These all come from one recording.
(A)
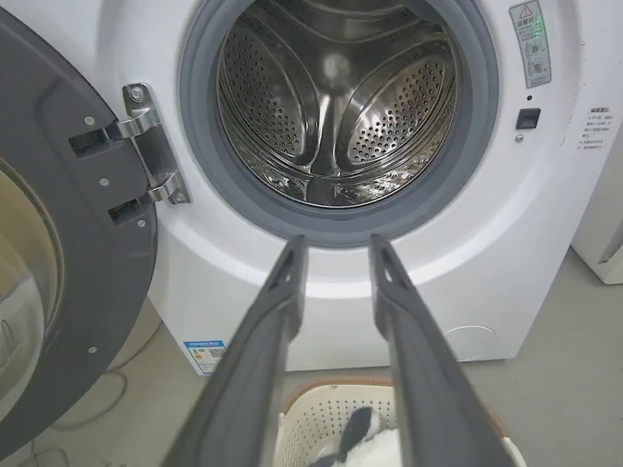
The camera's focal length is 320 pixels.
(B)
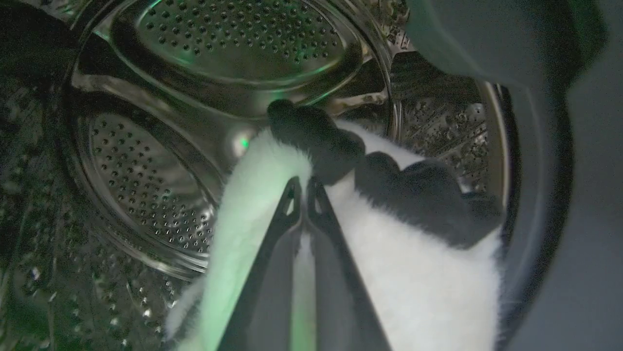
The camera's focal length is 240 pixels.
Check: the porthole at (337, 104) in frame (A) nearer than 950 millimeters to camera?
Yep.
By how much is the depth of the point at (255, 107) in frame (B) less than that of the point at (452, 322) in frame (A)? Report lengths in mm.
137
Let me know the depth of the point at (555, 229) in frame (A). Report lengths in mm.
378
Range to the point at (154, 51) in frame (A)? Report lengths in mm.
316
